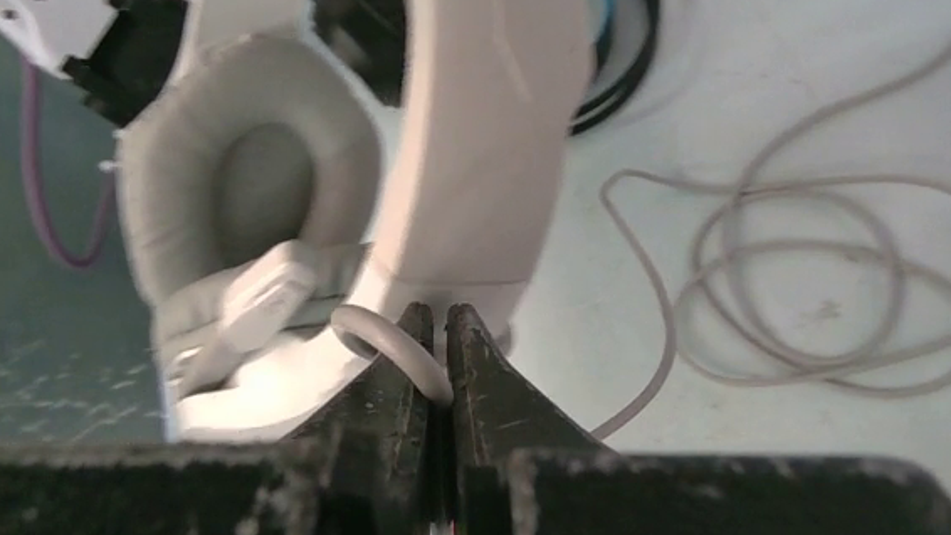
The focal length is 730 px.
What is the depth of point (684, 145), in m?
0.440
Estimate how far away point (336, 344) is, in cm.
16.1
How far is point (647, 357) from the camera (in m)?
0.412
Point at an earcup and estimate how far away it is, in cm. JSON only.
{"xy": [262, 84], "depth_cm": 25.0}
